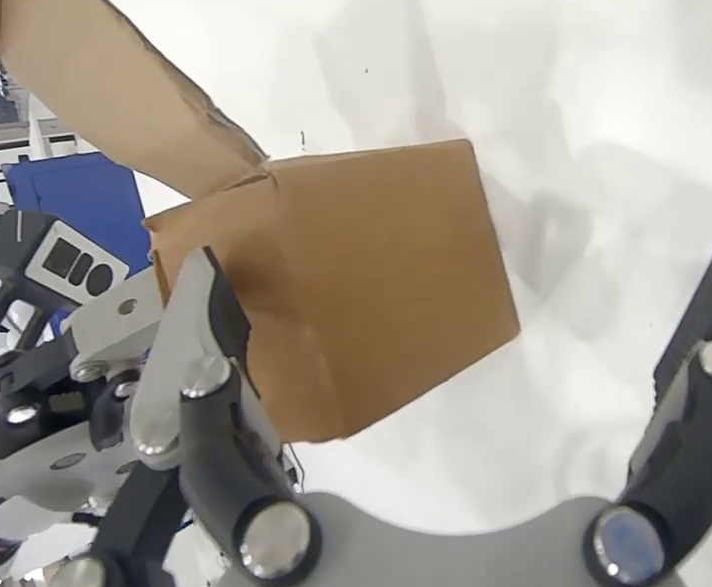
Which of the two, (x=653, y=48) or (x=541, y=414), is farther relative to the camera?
(x=541, y=414)

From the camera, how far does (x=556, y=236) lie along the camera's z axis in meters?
0.15

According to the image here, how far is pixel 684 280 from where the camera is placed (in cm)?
12.2

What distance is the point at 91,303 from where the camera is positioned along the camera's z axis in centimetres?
17.4

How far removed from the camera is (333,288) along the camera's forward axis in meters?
0.14

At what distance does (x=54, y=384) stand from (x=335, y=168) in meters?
0.13

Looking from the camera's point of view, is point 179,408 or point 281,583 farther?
point 179,408

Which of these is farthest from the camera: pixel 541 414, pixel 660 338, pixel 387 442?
pixel 387 442

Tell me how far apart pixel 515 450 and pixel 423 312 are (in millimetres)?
90

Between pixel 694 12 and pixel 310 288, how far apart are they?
0.401 ft

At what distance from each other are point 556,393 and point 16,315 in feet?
0.91

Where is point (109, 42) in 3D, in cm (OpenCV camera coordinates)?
(-6.3, -6.4, 12.4)

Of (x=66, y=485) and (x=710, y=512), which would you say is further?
(x=66, y=485)

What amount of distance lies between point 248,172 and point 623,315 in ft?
0.40

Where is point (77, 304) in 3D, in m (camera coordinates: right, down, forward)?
(-0.149, 0.005, 0.287)

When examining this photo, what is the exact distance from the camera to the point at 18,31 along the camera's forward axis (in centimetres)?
13.6

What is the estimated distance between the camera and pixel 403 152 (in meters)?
0.15

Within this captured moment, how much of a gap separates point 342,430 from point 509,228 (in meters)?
0.09

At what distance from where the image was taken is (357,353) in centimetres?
14.6

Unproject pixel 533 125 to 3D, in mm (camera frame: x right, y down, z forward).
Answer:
(59, -54, 145)

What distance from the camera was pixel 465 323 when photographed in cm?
16.8

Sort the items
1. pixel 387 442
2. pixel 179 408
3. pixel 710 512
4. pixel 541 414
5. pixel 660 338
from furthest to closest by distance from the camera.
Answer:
pixel 387 442 → pixel 541 414 → pixel 660 338 → pixel 179 408 → pixel 710 512

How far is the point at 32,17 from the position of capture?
0.424ft
